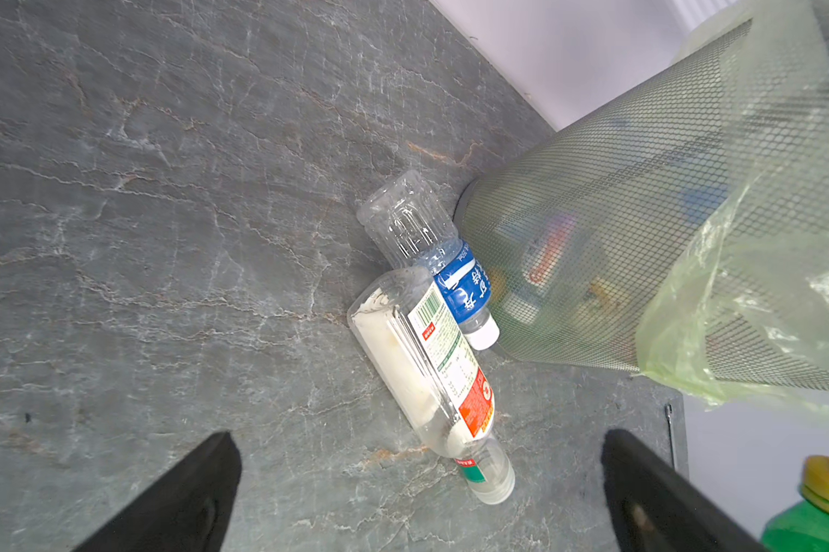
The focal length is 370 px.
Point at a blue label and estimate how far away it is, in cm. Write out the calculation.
Pixel: (462, 281)
Opposite edges: (451, 261), (477, 310)
Apparent span = sqrt((477 - 451)^2 + (310 - 261)^2) = 55 px
Physical span ≈ 4.5 cm
Distance = focal length * physical span / apparent span = 370 * 4.5 / 55 = 30.3 cm
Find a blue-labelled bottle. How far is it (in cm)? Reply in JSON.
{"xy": [403, 217], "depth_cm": 28.3}
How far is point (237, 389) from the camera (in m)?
0.239
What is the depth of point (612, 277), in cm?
25.8
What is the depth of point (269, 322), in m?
0.259
